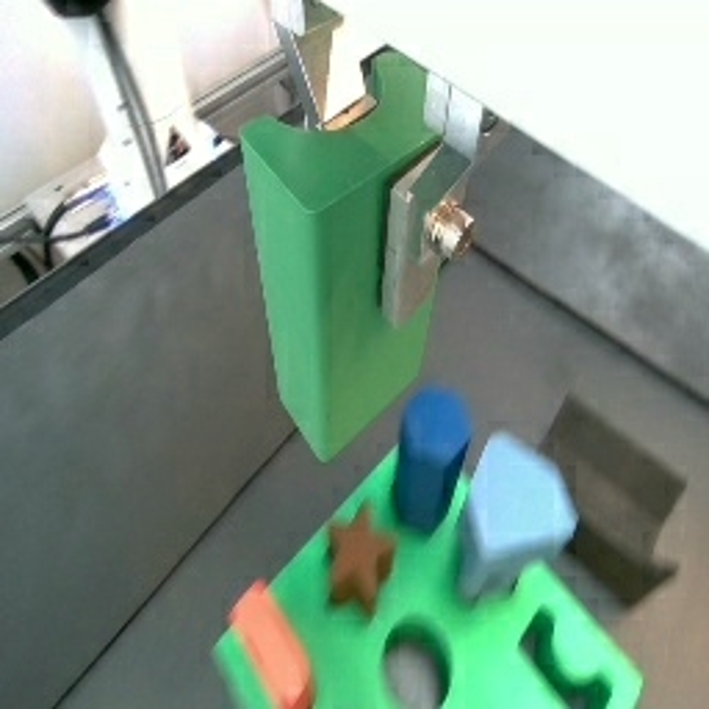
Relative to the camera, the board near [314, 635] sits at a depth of 337 millimeters.
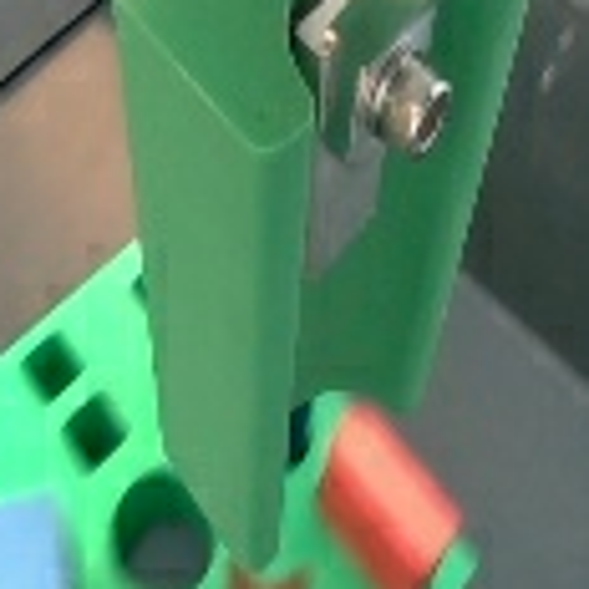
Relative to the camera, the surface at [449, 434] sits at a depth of 482 millimeters.
